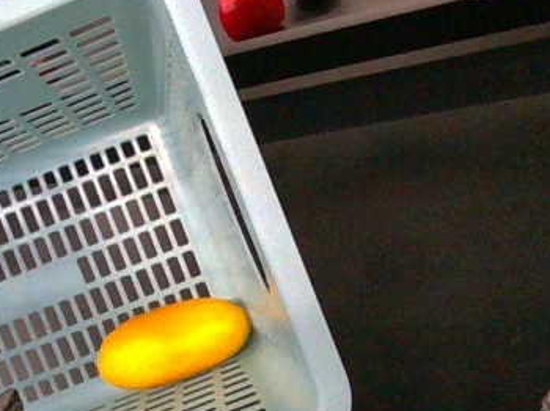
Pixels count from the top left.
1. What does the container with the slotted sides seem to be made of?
Plastic
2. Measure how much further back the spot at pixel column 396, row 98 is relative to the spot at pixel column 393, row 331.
By about 162 millimeters.
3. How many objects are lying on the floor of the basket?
One
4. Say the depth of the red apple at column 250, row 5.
The depth is 904 millimeters.
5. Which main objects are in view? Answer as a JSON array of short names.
["basket", "orange-yellow mango", "red apple"]
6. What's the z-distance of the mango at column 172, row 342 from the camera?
444 millimeters, roughly.
